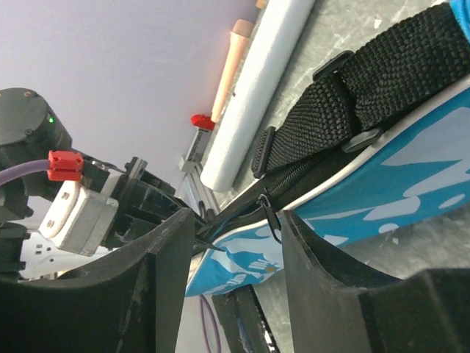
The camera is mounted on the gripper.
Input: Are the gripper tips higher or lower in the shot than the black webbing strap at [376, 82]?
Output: Lower.
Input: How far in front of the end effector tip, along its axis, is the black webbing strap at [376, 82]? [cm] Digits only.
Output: 3.1
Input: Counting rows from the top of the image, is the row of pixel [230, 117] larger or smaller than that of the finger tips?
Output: Smaller.
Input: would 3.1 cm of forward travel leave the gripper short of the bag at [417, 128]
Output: No.
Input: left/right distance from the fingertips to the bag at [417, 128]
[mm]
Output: right by 77
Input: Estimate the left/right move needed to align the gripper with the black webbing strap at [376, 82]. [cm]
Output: right by 5.8
